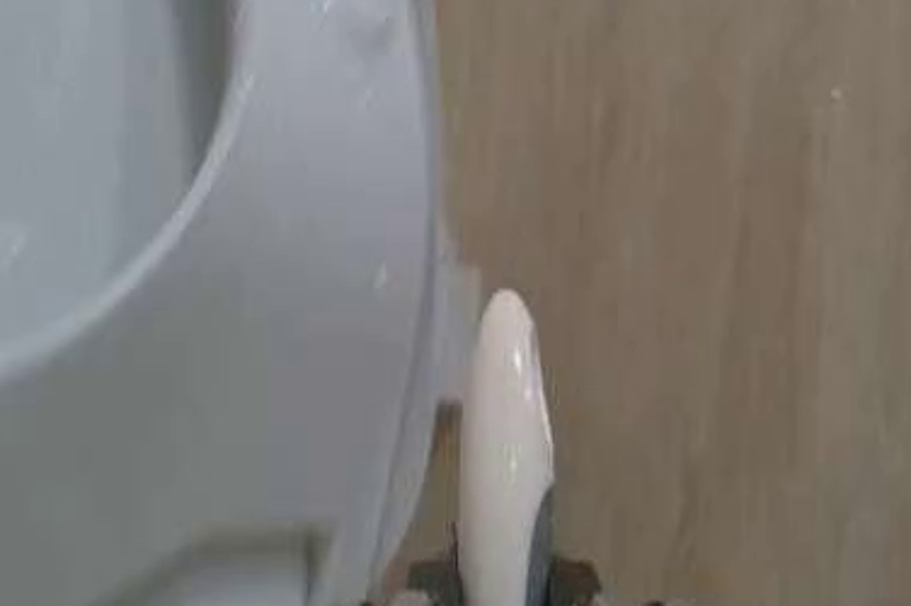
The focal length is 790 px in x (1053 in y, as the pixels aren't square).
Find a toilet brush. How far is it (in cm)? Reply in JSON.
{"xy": [507, 471], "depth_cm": 18.9}
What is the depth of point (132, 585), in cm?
24.1
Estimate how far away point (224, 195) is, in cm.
24.8
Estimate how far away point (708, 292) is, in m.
0.520
